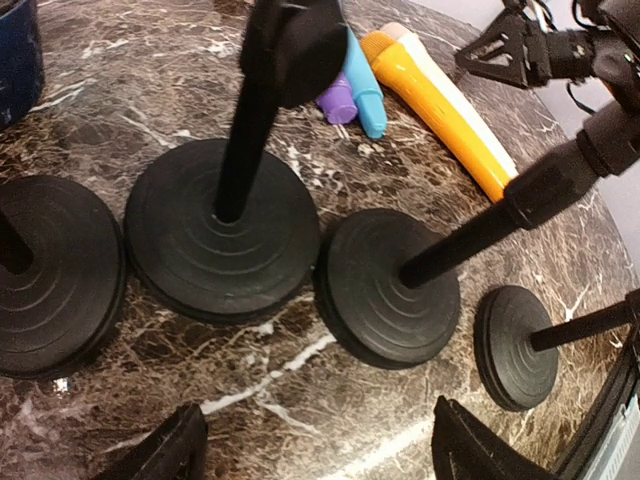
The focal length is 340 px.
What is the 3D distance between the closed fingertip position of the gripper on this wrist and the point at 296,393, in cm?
8.4

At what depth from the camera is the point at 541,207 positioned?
0.115m

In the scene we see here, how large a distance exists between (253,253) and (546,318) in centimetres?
26.2

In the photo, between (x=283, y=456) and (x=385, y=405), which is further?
(x=385, y=405)

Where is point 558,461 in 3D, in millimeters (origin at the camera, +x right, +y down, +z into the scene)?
(230, 205, 216)

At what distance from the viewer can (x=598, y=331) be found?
0.581ft

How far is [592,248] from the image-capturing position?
0.401m

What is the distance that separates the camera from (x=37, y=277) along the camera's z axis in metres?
0.124

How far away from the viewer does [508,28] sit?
0.815 feet

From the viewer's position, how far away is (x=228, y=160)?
137 millimetres

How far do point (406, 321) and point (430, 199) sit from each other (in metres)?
0.127

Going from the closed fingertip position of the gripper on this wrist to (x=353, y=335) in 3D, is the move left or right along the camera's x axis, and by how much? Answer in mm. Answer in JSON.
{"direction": "right", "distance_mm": 21}

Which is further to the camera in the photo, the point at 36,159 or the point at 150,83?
the point at 150,83

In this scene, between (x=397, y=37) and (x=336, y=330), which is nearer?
(x=336, y=330)

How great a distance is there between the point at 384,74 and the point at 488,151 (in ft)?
0.419

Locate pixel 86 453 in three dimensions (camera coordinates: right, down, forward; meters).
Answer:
(-0.108, 0.101, 0.117)

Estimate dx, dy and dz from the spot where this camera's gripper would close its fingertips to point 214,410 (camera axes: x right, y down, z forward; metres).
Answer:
(-0.051, 0.030, 0.060)

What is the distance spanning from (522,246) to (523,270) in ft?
0.099

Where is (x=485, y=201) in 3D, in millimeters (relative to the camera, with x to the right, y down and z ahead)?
(175, -40, 314)

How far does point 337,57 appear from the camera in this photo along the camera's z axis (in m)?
0.063

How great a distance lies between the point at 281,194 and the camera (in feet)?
0.660

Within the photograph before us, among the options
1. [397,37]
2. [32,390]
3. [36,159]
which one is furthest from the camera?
[397,37]

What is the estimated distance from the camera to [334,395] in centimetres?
17.9

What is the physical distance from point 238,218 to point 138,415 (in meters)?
0.114

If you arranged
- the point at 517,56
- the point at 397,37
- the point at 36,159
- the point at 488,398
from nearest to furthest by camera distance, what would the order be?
the point at 36,159 → the point at 488,398 → the point at 517,56 → the point at 397,37

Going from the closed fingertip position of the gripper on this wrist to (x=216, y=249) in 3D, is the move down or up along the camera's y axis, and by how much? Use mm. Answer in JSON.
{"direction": "up", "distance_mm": 50}

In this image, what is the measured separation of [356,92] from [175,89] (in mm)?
147
